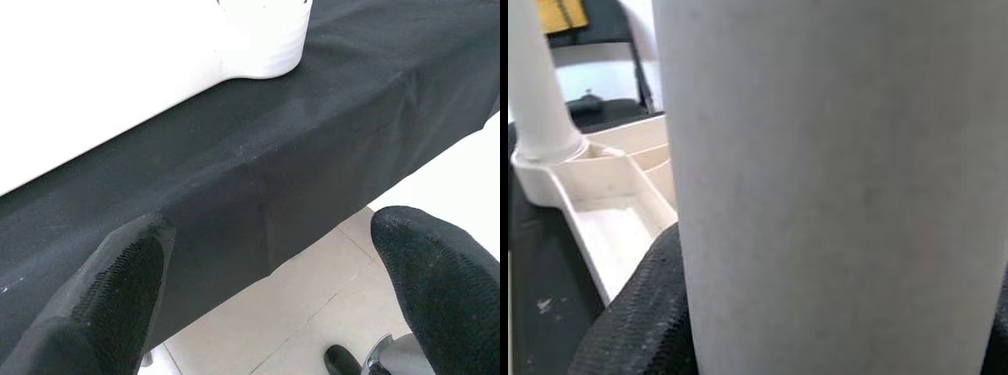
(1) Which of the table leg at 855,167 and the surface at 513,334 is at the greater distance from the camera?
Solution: the surface at 513,334
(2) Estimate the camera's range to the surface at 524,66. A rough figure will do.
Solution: 0.36 metres
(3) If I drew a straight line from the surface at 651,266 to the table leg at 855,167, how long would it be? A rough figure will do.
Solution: 0.03 metres
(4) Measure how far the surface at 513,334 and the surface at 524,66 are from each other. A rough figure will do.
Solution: 0.19 metres
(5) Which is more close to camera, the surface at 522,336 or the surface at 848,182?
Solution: the surface at 848,182
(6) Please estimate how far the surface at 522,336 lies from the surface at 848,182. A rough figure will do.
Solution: 0.28 metres
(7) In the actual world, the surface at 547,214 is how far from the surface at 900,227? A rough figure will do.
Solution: 0.36 metres
